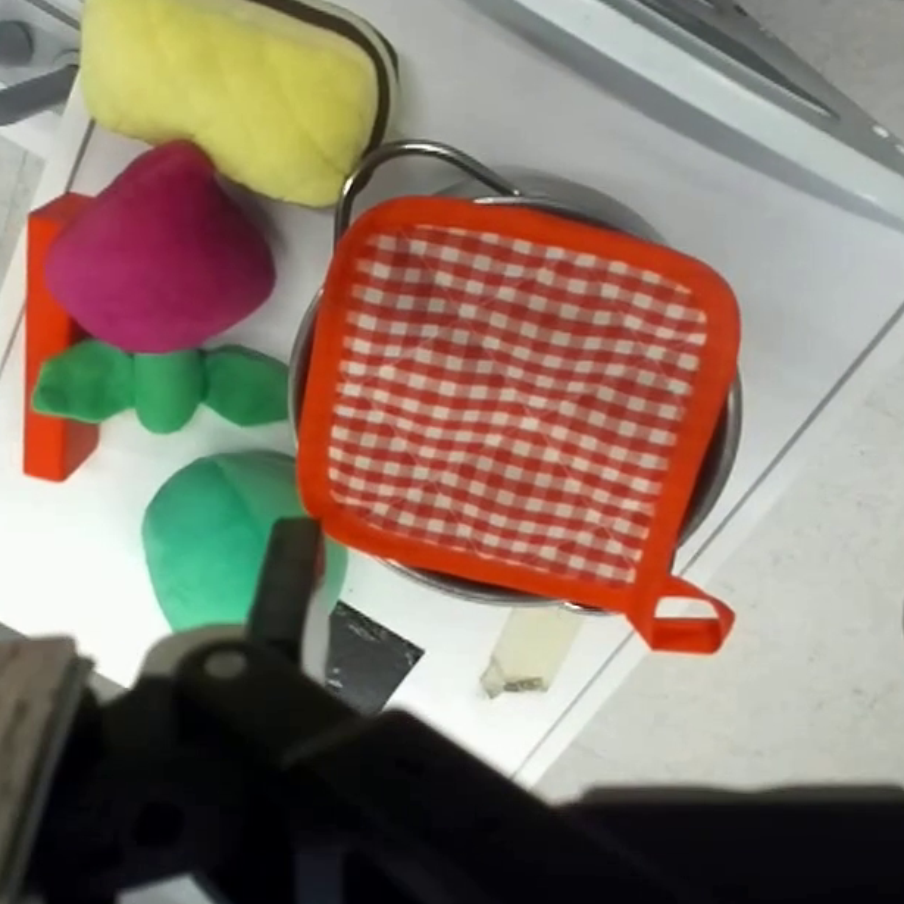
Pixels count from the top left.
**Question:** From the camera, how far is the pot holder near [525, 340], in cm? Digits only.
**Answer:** 28.0

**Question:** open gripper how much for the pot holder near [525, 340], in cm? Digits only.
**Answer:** 10.7

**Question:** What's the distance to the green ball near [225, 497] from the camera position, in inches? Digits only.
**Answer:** 13.2

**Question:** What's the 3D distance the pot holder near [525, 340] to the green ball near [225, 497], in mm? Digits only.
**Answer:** 113

